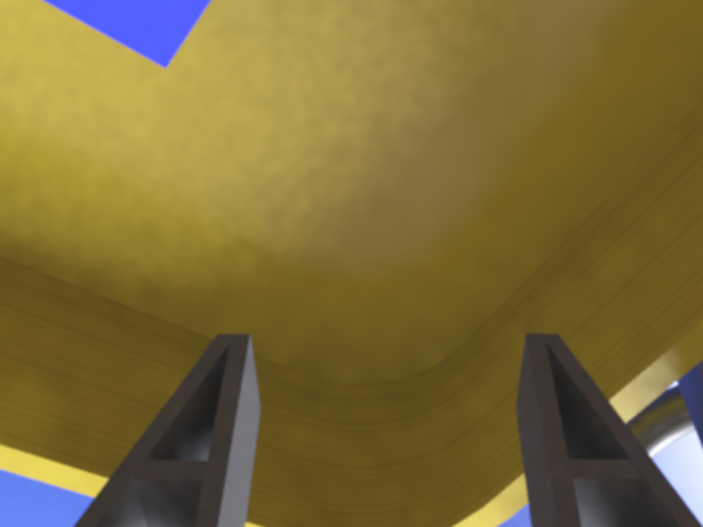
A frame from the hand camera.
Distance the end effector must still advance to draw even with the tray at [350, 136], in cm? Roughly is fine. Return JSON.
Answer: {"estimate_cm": 6}
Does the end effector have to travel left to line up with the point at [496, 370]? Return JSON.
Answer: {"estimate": false}
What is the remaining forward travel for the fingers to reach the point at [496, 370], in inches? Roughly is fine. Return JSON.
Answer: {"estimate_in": 2}
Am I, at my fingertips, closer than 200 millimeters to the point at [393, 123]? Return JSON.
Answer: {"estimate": true}
